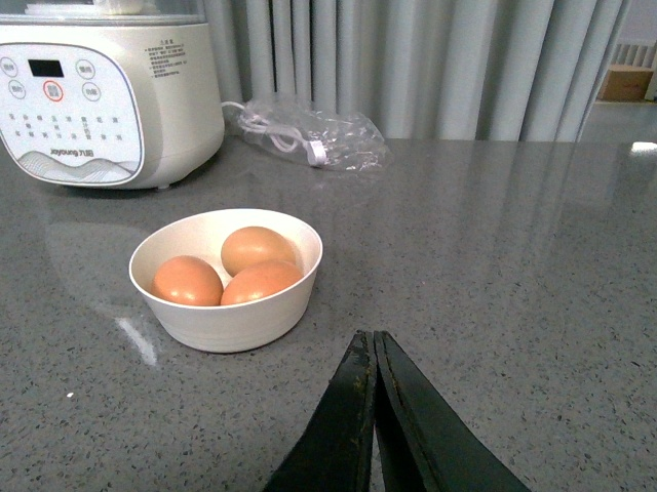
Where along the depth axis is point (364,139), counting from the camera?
528 millimeters.
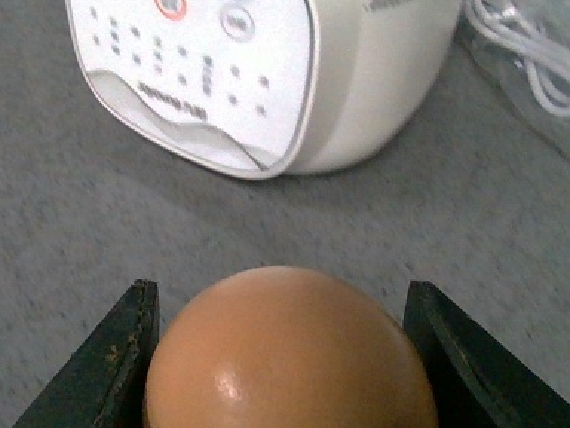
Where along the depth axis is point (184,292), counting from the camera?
293 millimeters.
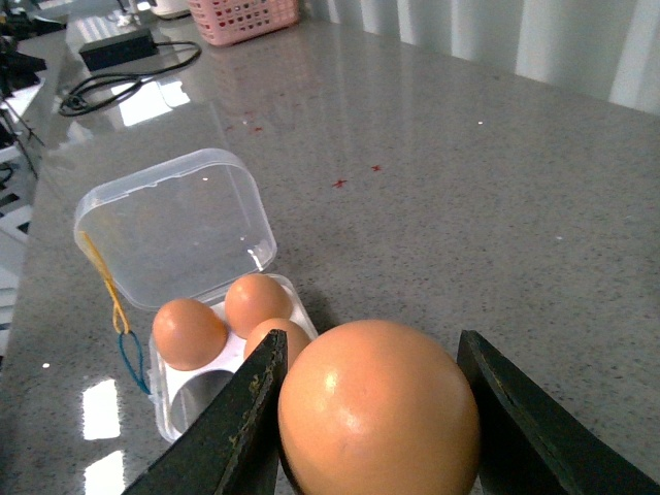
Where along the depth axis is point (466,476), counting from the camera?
73 millimeters.
